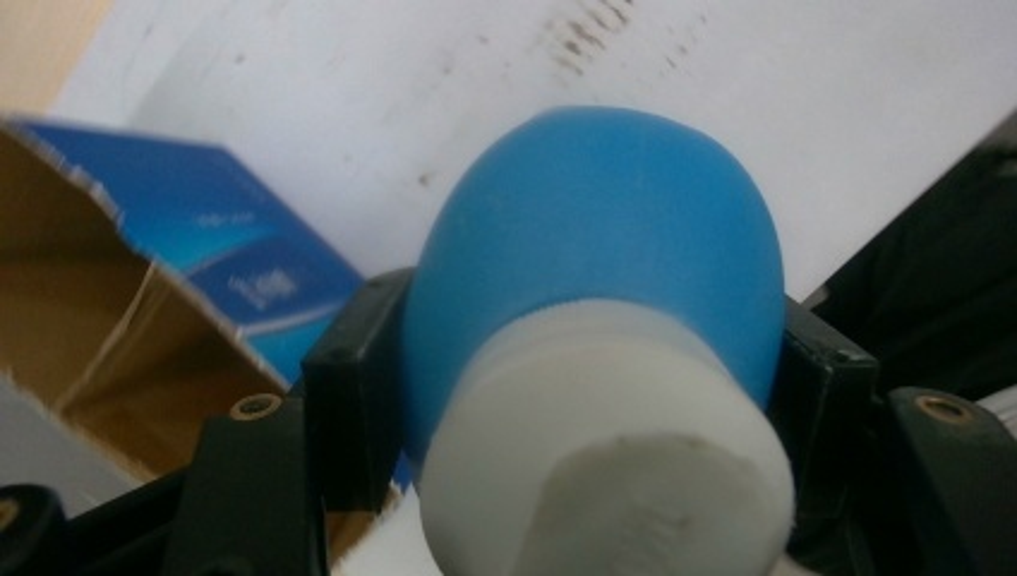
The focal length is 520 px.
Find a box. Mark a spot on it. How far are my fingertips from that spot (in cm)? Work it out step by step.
Where the fingertips would meet: pixel (553, 323), depth ≈ 11.4 cm
Box: pixel (164, 296), depth ≈ 25.5 cm
Forward = object depth − fingertip depth = 25.5 − 11.4 = 14.1 cm
Right of the fingertips ≈ -17.9 cm
Down from the fingertips ≈ -0.4 cm
Straight-line distance = √(forward² + right² + down²) = √(14.1² + (-17.9)² + (-0.4)²) = 22.8 cm
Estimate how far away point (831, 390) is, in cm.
7.4
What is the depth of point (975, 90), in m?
0.33
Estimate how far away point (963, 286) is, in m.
0.46
